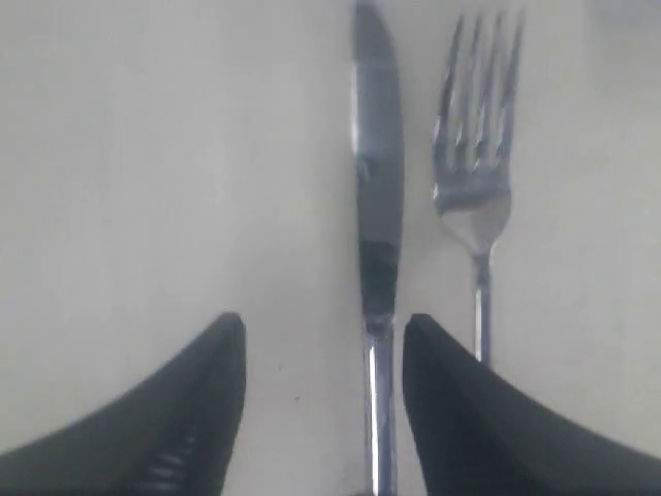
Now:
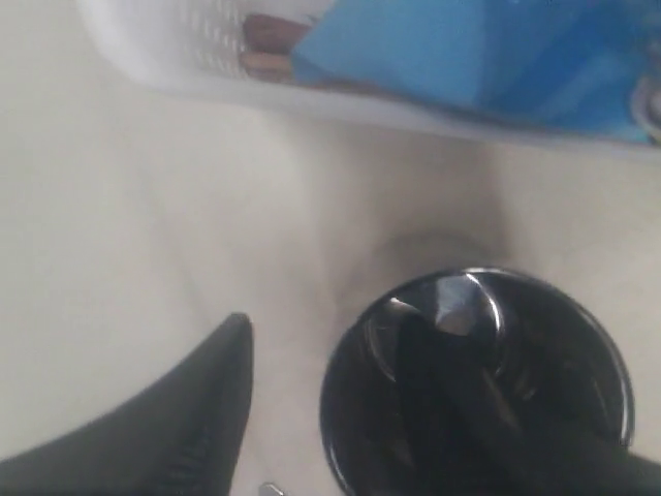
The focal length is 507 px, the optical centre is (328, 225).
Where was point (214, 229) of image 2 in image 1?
out of view
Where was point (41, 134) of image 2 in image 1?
out of view
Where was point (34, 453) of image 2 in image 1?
on the gripper
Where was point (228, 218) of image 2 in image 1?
out of view
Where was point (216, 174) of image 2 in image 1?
out of view
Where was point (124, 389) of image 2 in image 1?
out of view
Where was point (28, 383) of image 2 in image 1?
out of view
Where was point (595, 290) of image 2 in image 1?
out of view
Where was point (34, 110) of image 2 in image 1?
out of view
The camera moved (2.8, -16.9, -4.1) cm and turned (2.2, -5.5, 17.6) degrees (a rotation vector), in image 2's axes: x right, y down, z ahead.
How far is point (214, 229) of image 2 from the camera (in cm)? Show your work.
Same point in image 1: out of view, so can't triangulate
Depth ~ 21.2 cm
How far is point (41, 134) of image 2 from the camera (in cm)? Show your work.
Same point in image 1: out of view, so can't triangulate
Depth ~ 21.4 cm
